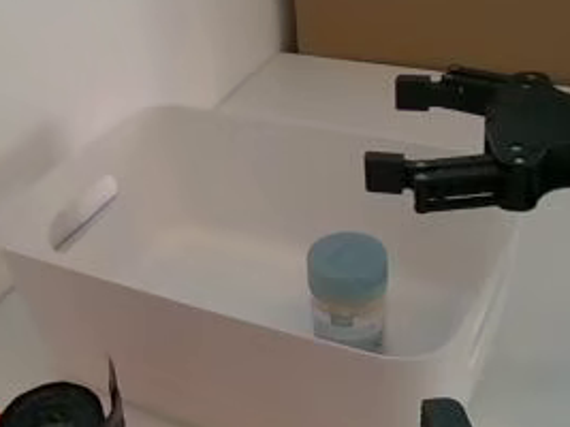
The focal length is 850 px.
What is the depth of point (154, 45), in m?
0.77
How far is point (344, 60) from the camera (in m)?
0.93
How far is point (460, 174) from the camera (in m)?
0.37
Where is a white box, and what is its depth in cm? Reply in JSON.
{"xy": [156, 250], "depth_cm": 66.9}
